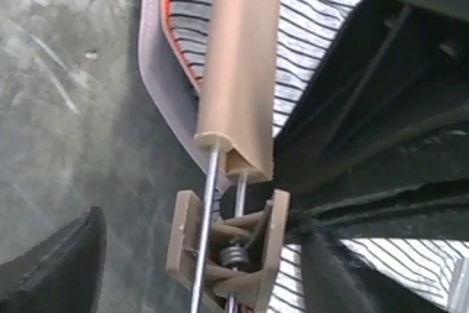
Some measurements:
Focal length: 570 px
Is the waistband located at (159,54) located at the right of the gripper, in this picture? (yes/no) No
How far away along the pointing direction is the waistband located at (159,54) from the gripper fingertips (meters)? 0.100 meters
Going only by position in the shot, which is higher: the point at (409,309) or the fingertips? The fingertips
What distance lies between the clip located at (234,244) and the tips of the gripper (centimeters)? 1.0 centimeters
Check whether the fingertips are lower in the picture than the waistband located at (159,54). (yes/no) Yes
